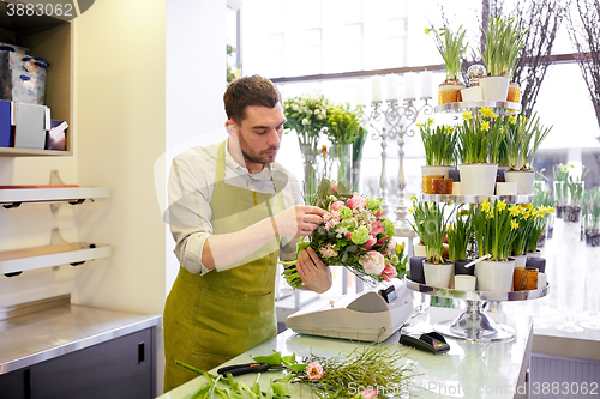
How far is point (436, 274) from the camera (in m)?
1.713
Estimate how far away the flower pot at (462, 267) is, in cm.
168.4
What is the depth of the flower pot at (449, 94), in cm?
190.6
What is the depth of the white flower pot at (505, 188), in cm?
176.6
